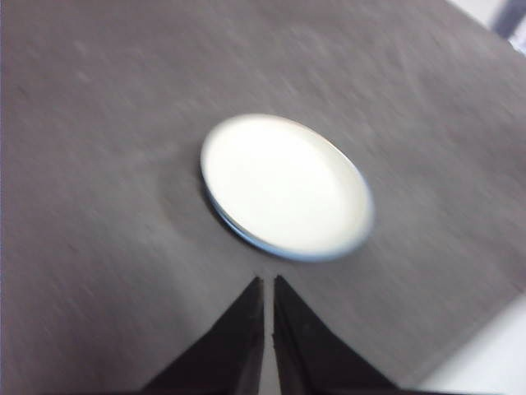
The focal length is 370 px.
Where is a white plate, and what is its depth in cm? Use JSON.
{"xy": [284, 185], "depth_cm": 47.6}
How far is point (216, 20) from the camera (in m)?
0.710
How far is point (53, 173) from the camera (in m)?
0.417
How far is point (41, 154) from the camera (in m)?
0.430
